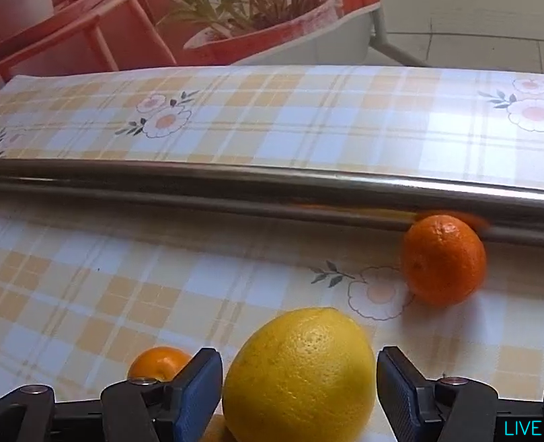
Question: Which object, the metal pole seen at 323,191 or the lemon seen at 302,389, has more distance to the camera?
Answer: The metal pole

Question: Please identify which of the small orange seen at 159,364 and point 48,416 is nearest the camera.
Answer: Point 48,416

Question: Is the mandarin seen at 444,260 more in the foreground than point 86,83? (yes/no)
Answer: Yes

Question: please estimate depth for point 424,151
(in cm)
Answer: 29.1cm

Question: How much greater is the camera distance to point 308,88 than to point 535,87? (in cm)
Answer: 5.8cm

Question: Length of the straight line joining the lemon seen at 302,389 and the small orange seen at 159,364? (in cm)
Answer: 6.5cm

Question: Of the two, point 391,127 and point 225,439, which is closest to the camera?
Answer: Point 225,439

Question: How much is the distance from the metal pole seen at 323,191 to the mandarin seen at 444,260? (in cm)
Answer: 7.6cm

